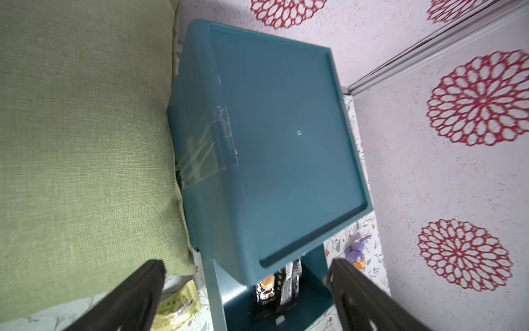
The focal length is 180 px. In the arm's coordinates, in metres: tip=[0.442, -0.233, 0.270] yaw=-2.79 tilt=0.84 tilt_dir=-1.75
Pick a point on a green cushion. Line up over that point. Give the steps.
Green cushion: pixel (91, 198)
Spot straight below the gripper: (183, 230)
Error right in the picture: about -0.096 m
Error up in the picture: about 0.037 m
Picture right, in the arm's axes = (cos(yaw), sin(yaw)) = (cos(-2.79), sin(-2.79)) = (-0.939, -0.344)
Picture up, in the arm's axes = (-sin(yaw), cos(yaw)) = (0.344, -0.939)
Move = error right * picture right + error up * picture up = -0.096 * (-0.939, -0.344) + 0.037 * (0.344, -0.939) = (0.103, -0.002) m
Target = tip + move = (0.442, -0.233) + (0.103, -0.002) = (0.545, -0.235) m
Length of the move = sqrt(0.103^2 + (-0.002)^2) = 0.103 m
Lined up already (within 0.02 m)? 0.103 >= 0.02, so no
